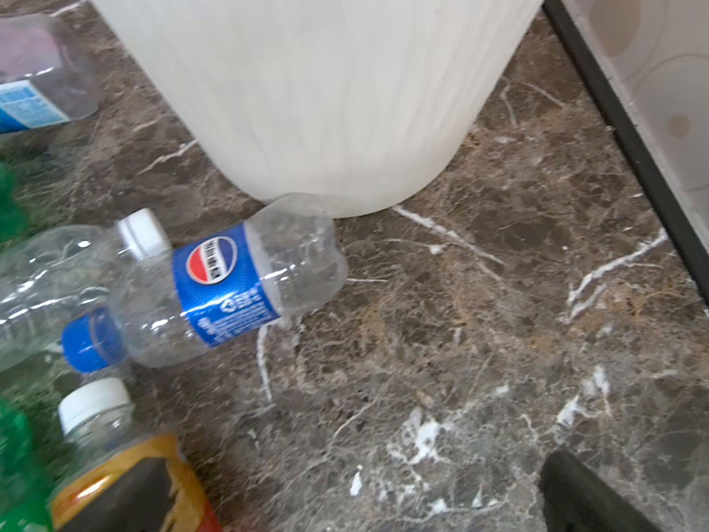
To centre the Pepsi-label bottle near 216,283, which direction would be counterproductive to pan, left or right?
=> Right.
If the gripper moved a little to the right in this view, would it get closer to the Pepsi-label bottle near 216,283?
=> No.
